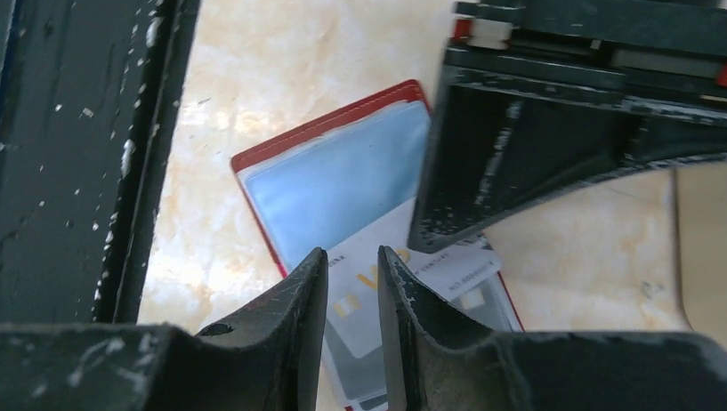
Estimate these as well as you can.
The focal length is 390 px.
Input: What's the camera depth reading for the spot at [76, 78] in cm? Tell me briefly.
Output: Looks like 18.6 cm.
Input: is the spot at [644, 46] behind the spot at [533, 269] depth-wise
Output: No
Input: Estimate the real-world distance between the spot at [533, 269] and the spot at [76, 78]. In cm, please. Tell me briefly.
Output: Roughly 25.3 cm.
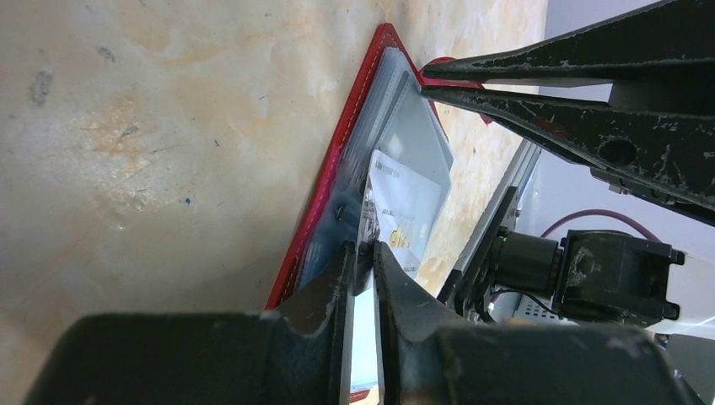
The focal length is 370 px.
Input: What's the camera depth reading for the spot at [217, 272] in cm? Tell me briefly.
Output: Looks like 10.4 cm.
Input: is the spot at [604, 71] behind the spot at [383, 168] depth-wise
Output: No
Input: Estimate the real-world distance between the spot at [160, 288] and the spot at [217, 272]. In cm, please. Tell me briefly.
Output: Roughly 1.6 cm.
